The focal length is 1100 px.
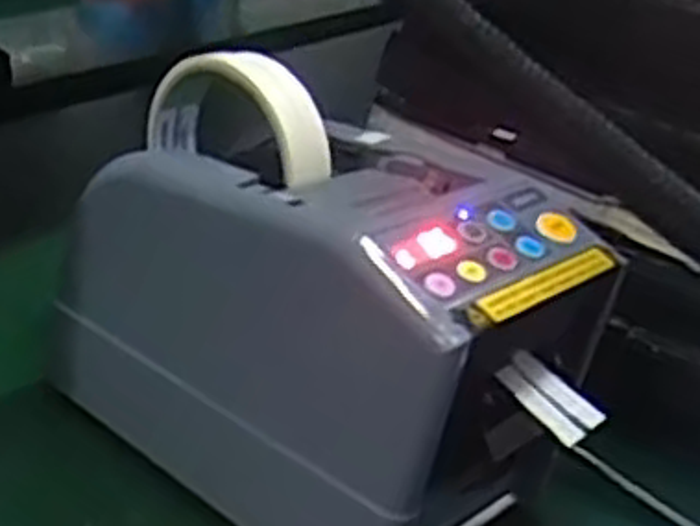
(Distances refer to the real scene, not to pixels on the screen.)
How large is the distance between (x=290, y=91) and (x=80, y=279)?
4.63 inches

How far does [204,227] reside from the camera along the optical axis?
38.4 cm

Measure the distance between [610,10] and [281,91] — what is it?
0.182 m

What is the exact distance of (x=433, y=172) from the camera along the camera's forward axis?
419mm

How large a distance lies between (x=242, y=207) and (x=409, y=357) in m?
0.080

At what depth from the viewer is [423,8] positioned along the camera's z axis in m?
0.560

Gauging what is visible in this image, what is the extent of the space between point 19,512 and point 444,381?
0.592 feet

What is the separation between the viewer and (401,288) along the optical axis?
33.4 centimetres

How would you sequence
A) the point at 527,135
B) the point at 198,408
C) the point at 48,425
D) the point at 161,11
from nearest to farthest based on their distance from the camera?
the point at 198,408
the point at 48,425
the point at 527,135
the point at 161,11

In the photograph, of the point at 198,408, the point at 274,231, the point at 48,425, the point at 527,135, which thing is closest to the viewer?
the point at 274,231

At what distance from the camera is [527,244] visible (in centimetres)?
37.8

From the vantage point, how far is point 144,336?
421 millimetres

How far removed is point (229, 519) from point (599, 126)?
0.823ft

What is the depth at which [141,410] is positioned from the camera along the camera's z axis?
1.402 feet

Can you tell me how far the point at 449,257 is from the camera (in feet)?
1.160

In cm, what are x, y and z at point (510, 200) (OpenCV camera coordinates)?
(5.7, -2.2, 39.4)

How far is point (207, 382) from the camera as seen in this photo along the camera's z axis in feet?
1.316

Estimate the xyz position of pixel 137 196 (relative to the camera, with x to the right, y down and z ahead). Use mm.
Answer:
(-80, -25, 408)

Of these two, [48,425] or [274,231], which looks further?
[48,425]

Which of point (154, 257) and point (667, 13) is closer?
point (154, 257)

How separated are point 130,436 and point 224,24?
1398mm

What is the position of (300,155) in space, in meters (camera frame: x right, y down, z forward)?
(-0.019, -0.040, 0.411)

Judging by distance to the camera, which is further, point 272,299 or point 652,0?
point 652,0
